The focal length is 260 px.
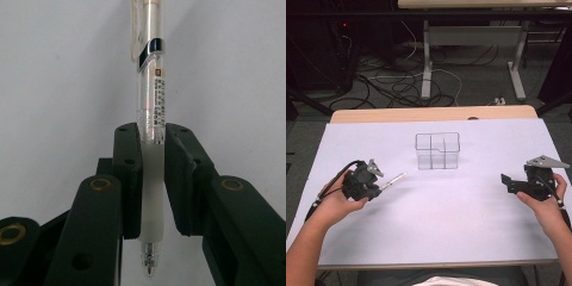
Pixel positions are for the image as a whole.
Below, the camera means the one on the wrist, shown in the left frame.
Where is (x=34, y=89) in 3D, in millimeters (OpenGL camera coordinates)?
(-69, 34, -162)

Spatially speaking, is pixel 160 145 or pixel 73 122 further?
pixel 73 122

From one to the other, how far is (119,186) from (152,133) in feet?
0.106

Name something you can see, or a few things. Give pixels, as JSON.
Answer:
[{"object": "clear plastic pen", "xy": [150, 89]}]

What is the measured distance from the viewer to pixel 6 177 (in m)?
0.157

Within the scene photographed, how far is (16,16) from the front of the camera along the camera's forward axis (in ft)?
0.553

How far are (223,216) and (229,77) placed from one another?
106mm

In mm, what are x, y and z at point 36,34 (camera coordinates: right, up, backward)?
(-70, 71, -166)

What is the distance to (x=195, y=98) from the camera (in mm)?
152

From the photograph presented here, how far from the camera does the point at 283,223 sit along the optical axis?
0.060 m

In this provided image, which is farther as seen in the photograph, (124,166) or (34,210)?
(34,210)

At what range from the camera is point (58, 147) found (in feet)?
0.512

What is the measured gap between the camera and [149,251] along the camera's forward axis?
0.319ft

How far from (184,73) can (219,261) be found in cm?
11.1

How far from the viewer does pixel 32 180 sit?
0.510 ft

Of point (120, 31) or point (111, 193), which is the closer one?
point (111, 193)

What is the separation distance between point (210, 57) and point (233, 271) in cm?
12.3

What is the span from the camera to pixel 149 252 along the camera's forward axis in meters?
0.097
